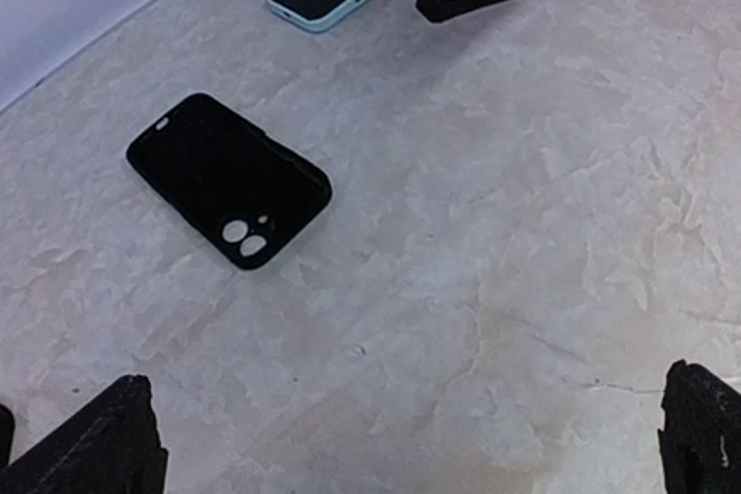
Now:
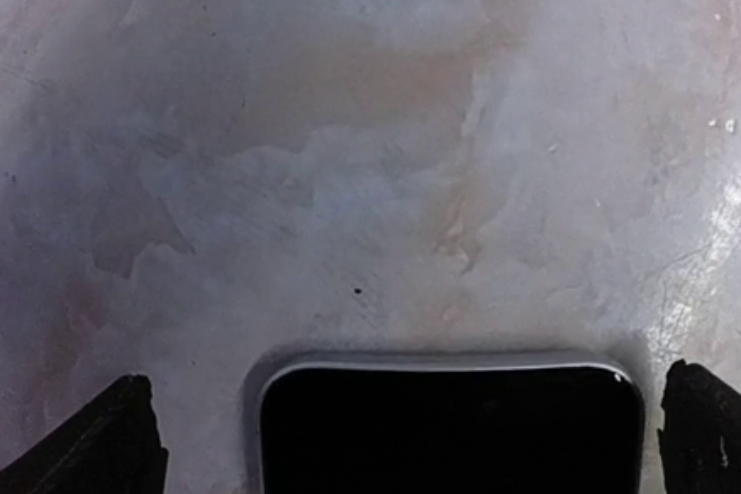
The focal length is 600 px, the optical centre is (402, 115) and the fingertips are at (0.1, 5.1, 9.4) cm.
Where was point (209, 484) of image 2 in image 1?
out of view
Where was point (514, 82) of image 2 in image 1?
[551, 486]
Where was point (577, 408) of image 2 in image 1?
out of view
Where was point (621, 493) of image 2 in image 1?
out of view
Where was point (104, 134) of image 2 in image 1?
[351, 482]
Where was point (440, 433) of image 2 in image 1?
out of view
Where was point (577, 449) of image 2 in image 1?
out of view
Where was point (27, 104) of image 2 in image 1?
[307, 458]
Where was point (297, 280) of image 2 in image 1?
out of view
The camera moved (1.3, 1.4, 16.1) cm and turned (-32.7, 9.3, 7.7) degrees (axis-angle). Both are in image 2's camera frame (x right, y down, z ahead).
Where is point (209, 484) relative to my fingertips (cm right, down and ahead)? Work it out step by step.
Same point in image 1: out of view, so can't triangulate
Depth by eye ≈ 10.6 cm
Right of the camera ≈ -4.1 cm
Down from the camera ≈ 7.8 cm
Offset = (right, down, depth) - fingertips = (-4.1, 7.8, 10.6) - (0.1, 5.1, 9.4) = (-4.2, 2.7, 1.2) cm
Would the fingertips close on that exact spot? no
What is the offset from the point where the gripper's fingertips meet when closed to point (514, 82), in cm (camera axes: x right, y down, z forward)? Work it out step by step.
Same point in image 1: (551, 486)
Lens distortion: too large to triangulate
Depth by eye ≈ 11.6 cm
Right of the camera = (x - centre x) · depth / focal length = (514 - 402) · 11.6 / 600 = 2.2 cm
Down from the camera = (y - centre y) · depth / focal length = (82 - 115) · 11.6 / 600 = -0.6 cm
Offset = (right, down, depth) - fingertips = (2.2, -0.6, 11.6) - (0.1, 5.1, 9.4) = (2.1, -5.7, 2.2) cm
Would the fingertips close on that exact spot? no
